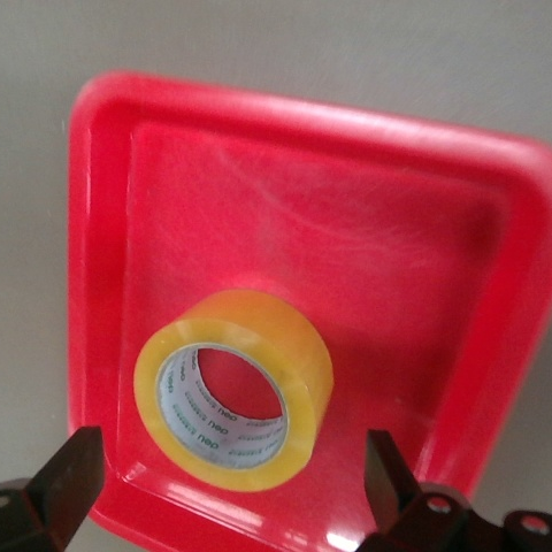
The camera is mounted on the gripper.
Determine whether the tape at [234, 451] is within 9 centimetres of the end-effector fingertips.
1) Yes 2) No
2
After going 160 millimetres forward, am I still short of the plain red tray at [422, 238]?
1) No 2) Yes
1
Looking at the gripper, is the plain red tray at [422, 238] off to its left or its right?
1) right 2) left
1
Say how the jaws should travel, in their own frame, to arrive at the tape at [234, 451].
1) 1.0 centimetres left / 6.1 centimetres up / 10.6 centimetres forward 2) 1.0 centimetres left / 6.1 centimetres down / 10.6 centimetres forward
2
